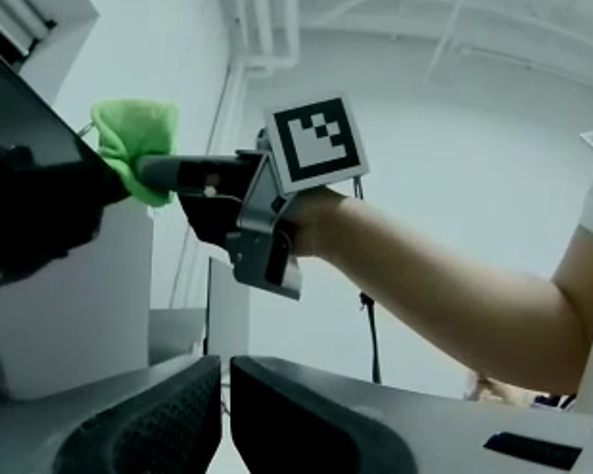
Between the cloth at <131, 133> and the spot at <229, 68>, the one that comes first in depth is the cloth at <131, 133>.
The spot at <432, 116> appears at a camera distance of 216.6 centimeters.
Of the spot at <471, 144> and the spot at <306, 129>, the one nearer the lens is the spot at <306, 129>.
